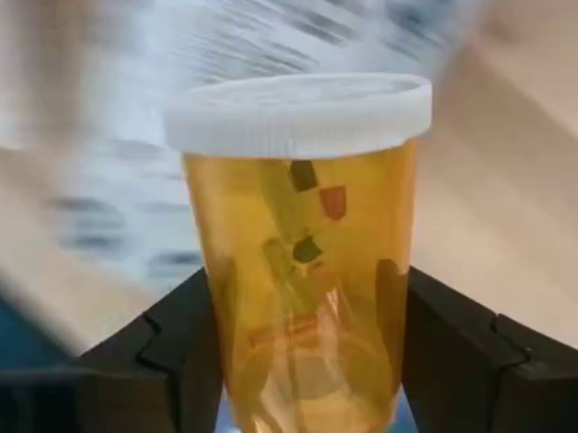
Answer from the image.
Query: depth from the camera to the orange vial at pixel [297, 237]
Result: 0.066 metres
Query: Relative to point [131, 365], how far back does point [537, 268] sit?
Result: 0.125 metres
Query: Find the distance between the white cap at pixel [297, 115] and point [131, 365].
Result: 0.040 metres
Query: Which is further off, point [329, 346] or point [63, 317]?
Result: Point [63, 317]
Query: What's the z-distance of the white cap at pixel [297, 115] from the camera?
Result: 0.060 metres
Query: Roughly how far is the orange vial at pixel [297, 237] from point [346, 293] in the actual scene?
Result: 0.013 metres
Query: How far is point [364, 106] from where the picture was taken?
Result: 0.061 metres
